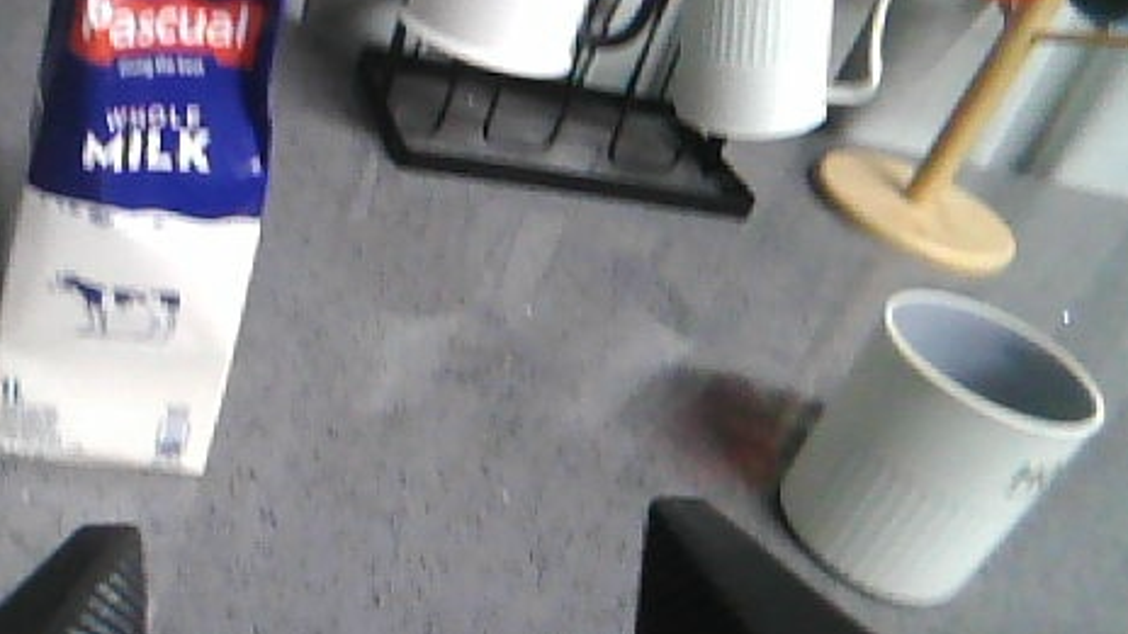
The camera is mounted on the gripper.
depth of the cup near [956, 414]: 41 centimeters
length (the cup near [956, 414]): 12 centimeters
